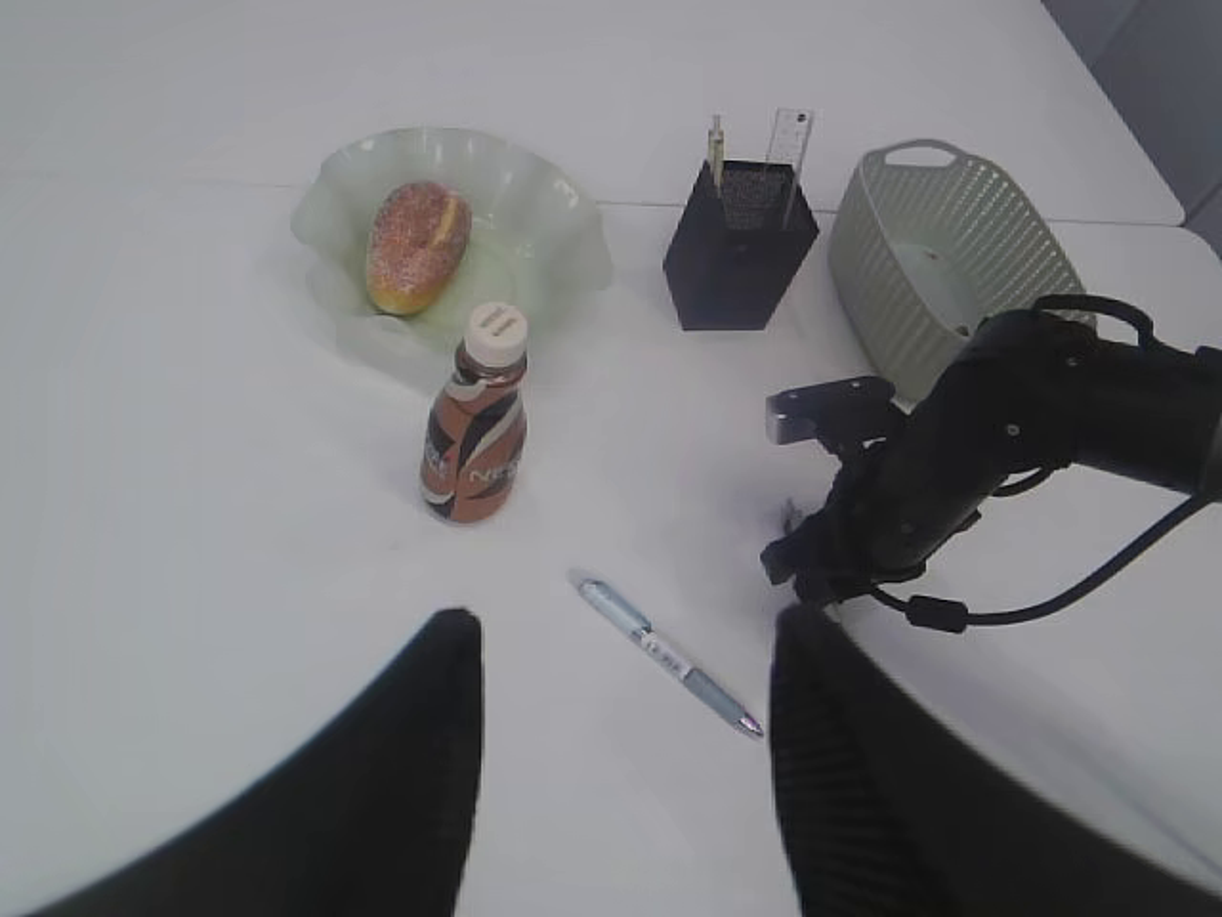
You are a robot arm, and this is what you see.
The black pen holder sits 662 millimeters from the camera.
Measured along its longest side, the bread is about 98 millimeters.
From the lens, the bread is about 643 millimeters away.
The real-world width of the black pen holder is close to 95 millimeters.
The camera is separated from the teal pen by 575 millimeters.
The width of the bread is 61 millimeters.
